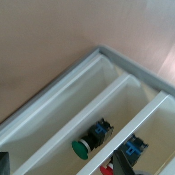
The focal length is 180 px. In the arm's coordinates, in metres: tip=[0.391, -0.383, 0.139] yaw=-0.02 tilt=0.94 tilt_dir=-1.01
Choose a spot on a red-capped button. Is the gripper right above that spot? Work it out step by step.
Red-capped button: pixel (107, 173)
Where the gripper would land: (2, 72)
Offset right in the picture ~ 0.056 m
Offset up in the picture ~ -0.108 m
Picture right, in the arm's axes = (cos(yaw), sin(yaw)) = (cos(-0.02), sin(-0.02)) = (1.000, -0.020)
Picture up, in the arm's axes = (-sin(yaw), cos(yaw)) = (0.020, 1.000)
Move = offset right * picture right + offset up * picture up = 0.056 * (1.000, -0.020) + (-0.108) * (0.020, 1.000) = (0.054, -0.109) m
New position = tip + move = (0.391, -0.383) + (0.054, -0.109) = (0.445, -0.492) m
Distance to move = sqrt(0.054**2 + (-0.109)**2) = 0.122 m
Lined up (within 0.02 m)? 0.122 >= 0.02, so no
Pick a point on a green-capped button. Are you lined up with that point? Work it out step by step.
Green-capped button: pixel (83, 148)
Where the gripper would land: (2, 72)
Offset right in the picture ~ 0.059 m
Offset up in the picture ~ -0.129 m
Picture right, in the arm's axes = (cos(yaw), sin(yaw)) = (cos(-0.02), sin(-0.02)) = (1.000, -0.020)
Picture up, in the arm's axes = (-sin(yaw), cos(yaw)) = (0.020, 1.000)
Move = offset right * picture right + offset up * picture up = 0.059 * (1.000, -0.020) + (-0.129) * (0.020, 1.000) = (0.056, -0.130) m
New position = tip + move = (0.391, -0.383) + (0.056, -0.130) = (0.447, -0.513) m
Distance to move = sqrt(0.056**2 + (-0.130)**2) = 0.142 m
Lined up (within 0.02 m)? 0.142 >= 0.02, so no
